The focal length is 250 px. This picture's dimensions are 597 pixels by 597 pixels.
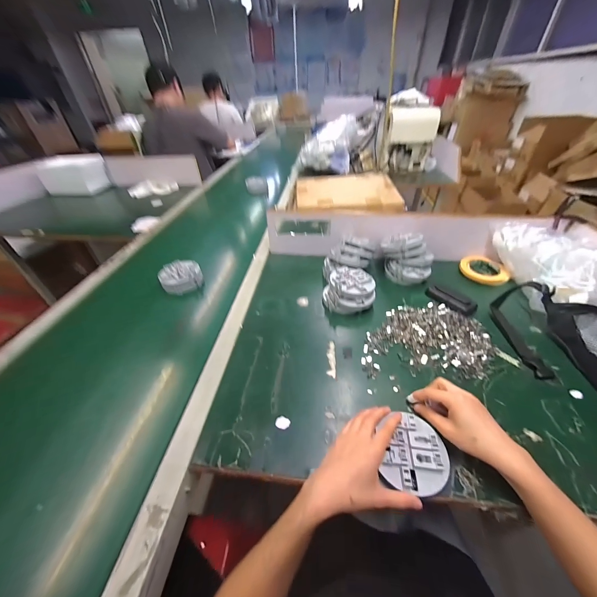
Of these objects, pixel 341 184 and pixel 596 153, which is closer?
pixel 341 184

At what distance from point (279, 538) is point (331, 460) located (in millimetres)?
102

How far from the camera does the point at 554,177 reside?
1.794 metres

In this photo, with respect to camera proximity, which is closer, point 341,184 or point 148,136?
point 341,184

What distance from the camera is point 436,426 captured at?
0.362 meters

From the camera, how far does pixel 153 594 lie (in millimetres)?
292

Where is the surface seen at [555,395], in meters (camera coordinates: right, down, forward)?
(0.427, 0.160, 0.421)

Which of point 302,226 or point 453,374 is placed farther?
point 302,226

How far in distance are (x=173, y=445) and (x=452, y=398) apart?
407 mm

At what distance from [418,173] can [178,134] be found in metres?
1.425

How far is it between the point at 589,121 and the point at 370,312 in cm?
225.9

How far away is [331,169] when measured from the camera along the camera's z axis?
129.4 cm

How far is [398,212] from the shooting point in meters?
0.854

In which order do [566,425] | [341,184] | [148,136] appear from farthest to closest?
[148,136], [341,184], [566,425]

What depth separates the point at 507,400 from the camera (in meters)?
0.418

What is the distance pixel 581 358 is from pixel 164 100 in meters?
2.070

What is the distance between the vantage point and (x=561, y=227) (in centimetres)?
62.5

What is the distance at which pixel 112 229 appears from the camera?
1236 mm

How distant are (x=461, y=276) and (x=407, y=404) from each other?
43.9 centimetres

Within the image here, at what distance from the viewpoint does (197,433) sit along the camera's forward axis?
0.385 metres

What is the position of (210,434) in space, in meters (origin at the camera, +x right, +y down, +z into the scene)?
(-0.133, 0.205, 0.383)

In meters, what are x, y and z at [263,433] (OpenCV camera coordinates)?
(-0.053, 0.205, 0.385)

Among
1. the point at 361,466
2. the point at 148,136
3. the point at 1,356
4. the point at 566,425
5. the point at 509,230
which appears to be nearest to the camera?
the point at 361,466
